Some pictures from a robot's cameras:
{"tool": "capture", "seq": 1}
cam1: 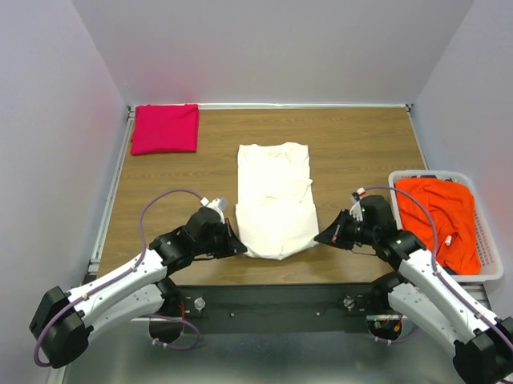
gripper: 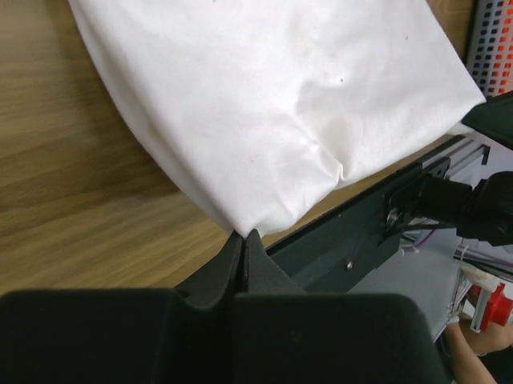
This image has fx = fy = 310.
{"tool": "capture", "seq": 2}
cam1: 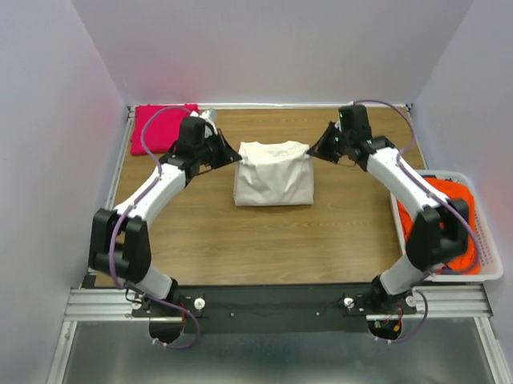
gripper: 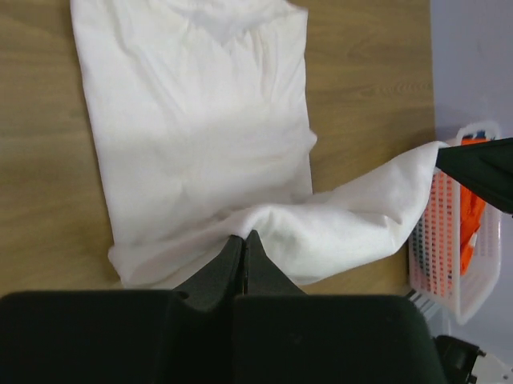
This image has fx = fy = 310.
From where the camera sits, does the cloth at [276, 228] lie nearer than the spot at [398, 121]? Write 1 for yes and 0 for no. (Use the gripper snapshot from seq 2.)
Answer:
1
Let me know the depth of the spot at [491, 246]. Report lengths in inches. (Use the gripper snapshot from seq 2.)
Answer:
Approx. 27.3 inches.
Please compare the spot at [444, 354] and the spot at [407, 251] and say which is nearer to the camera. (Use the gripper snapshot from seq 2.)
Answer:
The spot at [444, 354].
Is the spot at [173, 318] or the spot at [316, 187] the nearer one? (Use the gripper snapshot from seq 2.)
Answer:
The spot at [173, 318].
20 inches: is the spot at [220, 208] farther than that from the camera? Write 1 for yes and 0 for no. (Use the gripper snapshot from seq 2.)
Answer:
0
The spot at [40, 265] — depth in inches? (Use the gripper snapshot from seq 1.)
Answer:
Approx. 6.5 inches.
